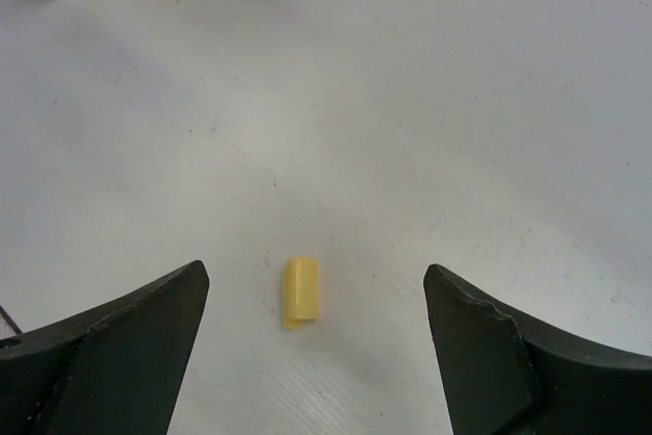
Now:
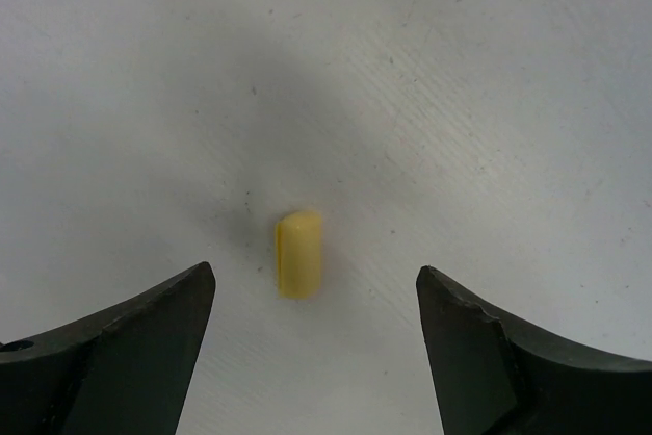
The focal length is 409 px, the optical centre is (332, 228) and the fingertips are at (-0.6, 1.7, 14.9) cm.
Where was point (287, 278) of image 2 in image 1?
[289, 304]
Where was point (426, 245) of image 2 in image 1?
[402, 288]
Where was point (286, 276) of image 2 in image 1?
[289, 302]
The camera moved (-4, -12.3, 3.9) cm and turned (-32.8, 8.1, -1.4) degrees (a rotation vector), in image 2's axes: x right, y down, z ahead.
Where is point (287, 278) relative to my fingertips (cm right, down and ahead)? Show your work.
Match in image 1: (289, 304)
Lens distortion: small
Without the rotation = (289, 304) rotated by (32.8, -8.1, 1.4) degrees = (224, 57)
Disparity in y = 57 - 278 = -221 px
Pixels from centre = 57 - 228 = -171 px
Depth = (focal length * move down - pixels from centre * move ahead) / disparity = (409 * (-12.3) - (-171) * 3.9) / (-221) = (-5030.7 - (-666.9)) / (-221) = -4363.8 / (-221) = 19.7 cm
Right of the camera = (x - centre x) * depth / focal length = (287 - 332) * 19.7 / 409 = -2.2 cm
Down from the camera = (y - centre y) * depth / focal length = (278 - 228) * 19.7 / 409 = 2.4 cm
Offset = (right, down, depth) - fingertips = (-2.2, 2.4, 19.7) - (-0.6, 1.7, 14.9) = (-1.6, 0.7, 4.8) cm
If I closed now, would that point be between the fingertips? no
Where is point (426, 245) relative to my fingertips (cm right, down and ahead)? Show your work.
Match in image 1: (402, 288)
Lens distortion: small
Without the rotation = (402, 288) rotated by (32.8, -8.1, 1.4) degrees = (347, 44)
Disparity in y = 44 - 245 = -201 px
Pixels from centre = 44 - 228 = -184 px
Depth = (focal length * move down - pixels from centre * move ahead) / disparity = (409 * (-12.3) - (-184) * 3.9) / (-201) = (-5030.7 - (-717.6)) / (-201) = -4313.1 / (-201) = 21.5 cm
Right of the camera = (x - centre x) * depth / focal length = (426 - 332) * 21.5 / 409 = 4.9 cm
Down from the camera = (y - centre y) * depth / focal length = (245 - 228) * 21.5 / 409 = 0.9 cm
Offset = (right, down, depth) - fingertips = (4.9, 0.9, 21.5) - (-0.6, 1.7, 14.9) = (5.5, -0.8, 6.6) cm
If I closed now, would that point be between the fingertips? no
